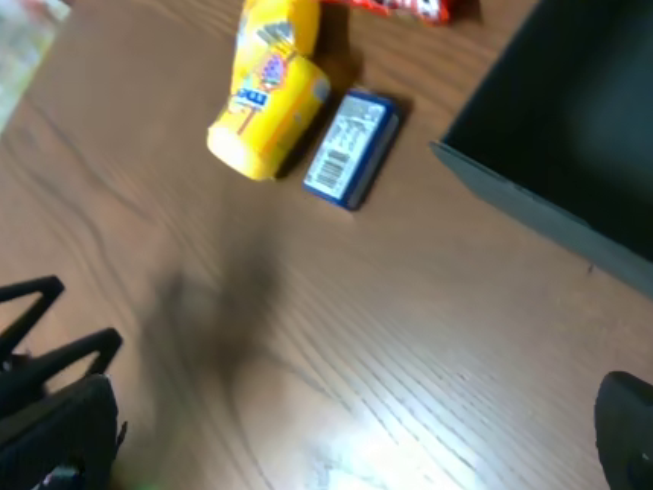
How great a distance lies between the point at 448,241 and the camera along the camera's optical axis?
0.296 m

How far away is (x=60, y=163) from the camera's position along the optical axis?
0.601 m

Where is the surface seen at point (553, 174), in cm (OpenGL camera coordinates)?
(12.6, 3.9, -26.8)

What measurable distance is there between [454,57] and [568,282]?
0.168 m

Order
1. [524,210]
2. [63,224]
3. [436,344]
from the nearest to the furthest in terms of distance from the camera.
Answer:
[524,210], [436,344], [63,224]

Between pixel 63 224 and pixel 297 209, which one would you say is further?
pixel 63 224

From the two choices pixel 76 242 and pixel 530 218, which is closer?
pixel 530 218

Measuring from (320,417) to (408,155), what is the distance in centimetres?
17.9

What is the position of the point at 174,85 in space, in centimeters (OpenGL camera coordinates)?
(-15.4, 16.2, -50.3)

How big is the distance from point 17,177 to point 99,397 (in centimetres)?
68.0

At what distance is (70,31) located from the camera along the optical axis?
2.255 ft

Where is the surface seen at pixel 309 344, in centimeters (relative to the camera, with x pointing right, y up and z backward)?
(-1.1, -6.7, -33.4)

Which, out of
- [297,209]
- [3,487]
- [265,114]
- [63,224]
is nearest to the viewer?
[3,487]

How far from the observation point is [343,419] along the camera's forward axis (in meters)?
0.306

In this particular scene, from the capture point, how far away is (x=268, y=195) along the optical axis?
0.390 meters

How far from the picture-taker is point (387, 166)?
0.334m

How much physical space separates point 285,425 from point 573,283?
7.84 inches

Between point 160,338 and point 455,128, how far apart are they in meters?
0.305

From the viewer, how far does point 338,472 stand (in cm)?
29.9

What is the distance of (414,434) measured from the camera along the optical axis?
10.99 inches

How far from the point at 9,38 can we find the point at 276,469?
97.5cm

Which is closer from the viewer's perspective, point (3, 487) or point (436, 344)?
point (3, 487)

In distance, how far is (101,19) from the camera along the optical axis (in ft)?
2.116
